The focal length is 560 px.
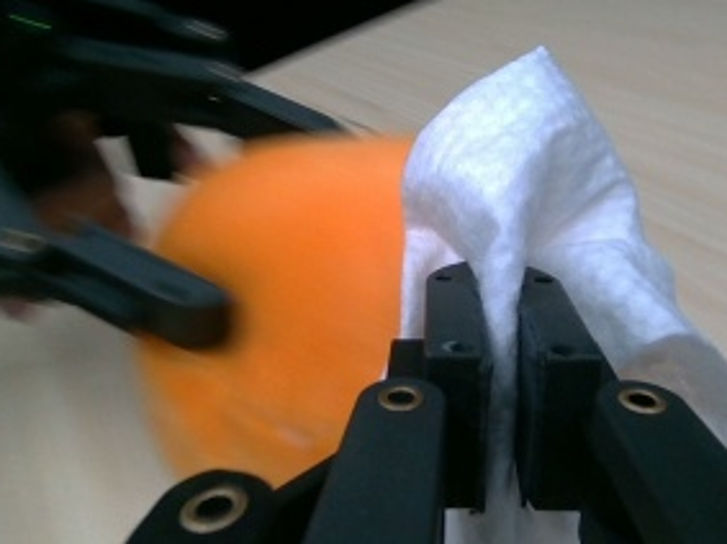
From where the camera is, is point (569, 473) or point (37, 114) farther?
point (37, 114)

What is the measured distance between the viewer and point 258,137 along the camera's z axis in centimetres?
17.2

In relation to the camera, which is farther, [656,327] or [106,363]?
[106,363]

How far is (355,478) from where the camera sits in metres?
0.06

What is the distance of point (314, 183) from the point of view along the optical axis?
125 mm

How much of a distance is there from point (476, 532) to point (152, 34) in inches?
6.72

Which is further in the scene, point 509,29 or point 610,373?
point 509,29

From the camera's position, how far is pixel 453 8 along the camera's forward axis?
556mm

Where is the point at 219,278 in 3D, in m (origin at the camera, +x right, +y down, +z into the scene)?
(-0.030, 0.001, 0.122)

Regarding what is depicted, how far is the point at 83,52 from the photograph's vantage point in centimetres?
17.1

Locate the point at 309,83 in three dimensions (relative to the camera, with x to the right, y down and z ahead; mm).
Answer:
(-44, -160, 481)

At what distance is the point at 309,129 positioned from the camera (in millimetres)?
159

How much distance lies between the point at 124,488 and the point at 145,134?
0.417 feet

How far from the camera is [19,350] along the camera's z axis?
0.29 m

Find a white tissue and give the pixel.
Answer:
(530,191)

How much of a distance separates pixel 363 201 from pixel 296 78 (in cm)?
41.4

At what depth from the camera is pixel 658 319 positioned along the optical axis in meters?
0.09

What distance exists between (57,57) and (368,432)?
16.0 centimetres
